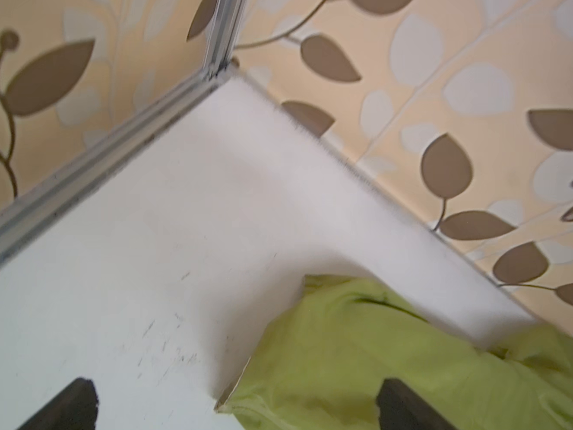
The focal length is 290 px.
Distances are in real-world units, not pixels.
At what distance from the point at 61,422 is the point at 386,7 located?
518 mm

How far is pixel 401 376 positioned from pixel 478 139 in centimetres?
34.0

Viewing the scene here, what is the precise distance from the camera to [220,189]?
0.413 meters

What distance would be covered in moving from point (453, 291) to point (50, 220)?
1.998 feet

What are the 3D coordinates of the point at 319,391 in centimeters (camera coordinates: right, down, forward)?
(3.1, 16.5, 28.9)

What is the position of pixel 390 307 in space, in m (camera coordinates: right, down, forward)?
(0.132, 0.115, 0.405)

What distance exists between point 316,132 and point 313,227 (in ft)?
0.689

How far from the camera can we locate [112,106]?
36.7 cm

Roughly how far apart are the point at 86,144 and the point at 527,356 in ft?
2.283

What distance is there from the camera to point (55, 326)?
0.809ft

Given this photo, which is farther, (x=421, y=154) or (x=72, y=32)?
(x=421, y=154)

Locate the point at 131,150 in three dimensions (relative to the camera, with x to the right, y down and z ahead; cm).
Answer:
(-22.0, -8.5, 38.1)

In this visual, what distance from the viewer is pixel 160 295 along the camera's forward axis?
12.10 inches

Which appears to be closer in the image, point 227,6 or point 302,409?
point 302,409

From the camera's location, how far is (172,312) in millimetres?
304

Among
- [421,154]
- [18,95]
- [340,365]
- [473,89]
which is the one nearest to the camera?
[18,95]

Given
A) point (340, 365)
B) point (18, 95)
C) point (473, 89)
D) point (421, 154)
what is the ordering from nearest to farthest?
point (18, 95) < point (340, 365) < point (473, 89) < point (421, 154)

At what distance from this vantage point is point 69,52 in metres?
0.256

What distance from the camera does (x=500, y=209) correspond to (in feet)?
1.770

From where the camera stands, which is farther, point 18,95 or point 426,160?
point 426,160

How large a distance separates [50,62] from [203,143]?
0.691ft

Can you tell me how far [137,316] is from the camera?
286 mm

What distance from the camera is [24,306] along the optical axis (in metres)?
0.240
